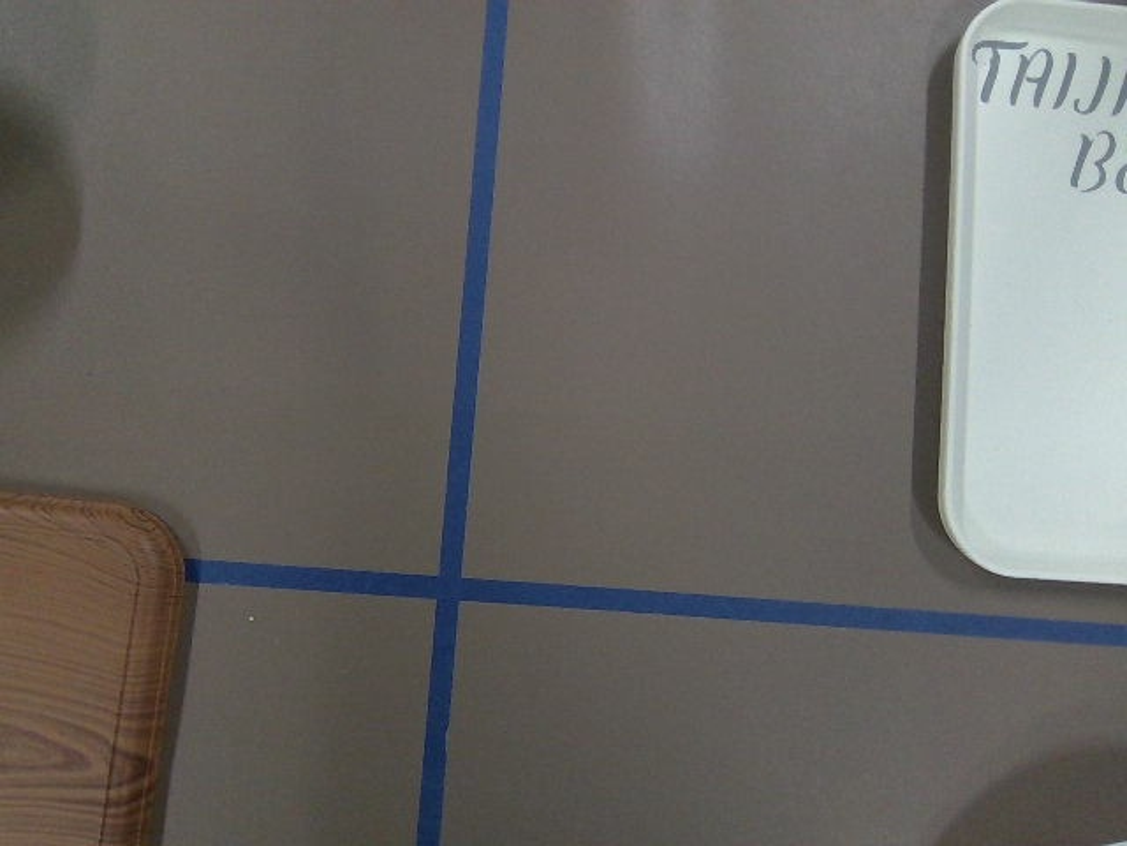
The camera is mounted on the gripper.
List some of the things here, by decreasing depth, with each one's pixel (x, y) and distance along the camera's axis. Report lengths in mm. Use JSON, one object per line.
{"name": "white plastic tray", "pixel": [1034, 457], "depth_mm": 373}
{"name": "brown wooden tray", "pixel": [92, 593], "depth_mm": 338}

